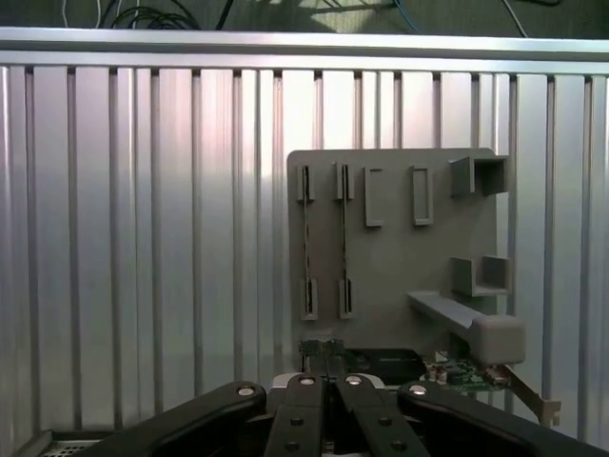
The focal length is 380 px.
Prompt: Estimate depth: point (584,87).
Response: Depth: 386 mm.

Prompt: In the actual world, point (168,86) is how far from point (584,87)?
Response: About 426 mm, straight-line.

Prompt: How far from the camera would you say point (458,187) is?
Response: It's roughly 354 mm from the lens.

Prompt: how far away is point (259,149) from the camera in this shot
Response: 370 mm from the camera.

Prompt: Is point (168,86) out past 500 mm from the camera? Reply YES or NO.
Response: NO

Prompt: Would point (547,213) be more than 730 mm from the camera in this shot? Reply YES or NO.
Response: NO

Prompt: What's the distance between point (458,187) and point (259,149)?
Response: 195 mm or so.

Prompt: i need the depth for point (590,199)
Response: 385 mm or so.

